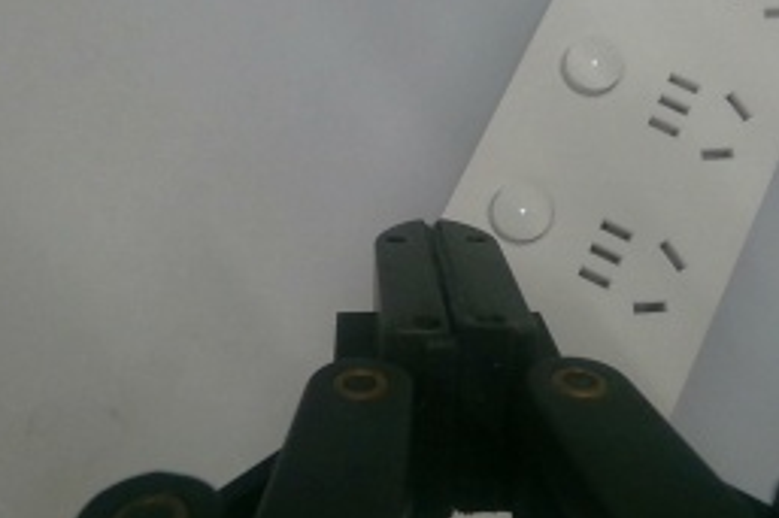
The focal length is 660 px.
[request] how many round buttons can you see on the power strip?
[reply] There are two round buttons in view.
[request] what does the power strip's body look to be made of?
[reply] It looks like white plastic.
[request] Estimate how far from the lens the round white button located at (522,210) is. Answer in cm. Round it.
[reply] 16
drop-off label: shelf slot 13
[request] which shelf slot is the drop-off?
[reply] slot 13
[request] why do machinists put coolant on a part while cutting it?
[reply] It carries away heat and reduces friction, so the tool lasts longer and the cut comes out cleaner.
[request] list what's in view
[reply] black gripper, white power strip, pale surface
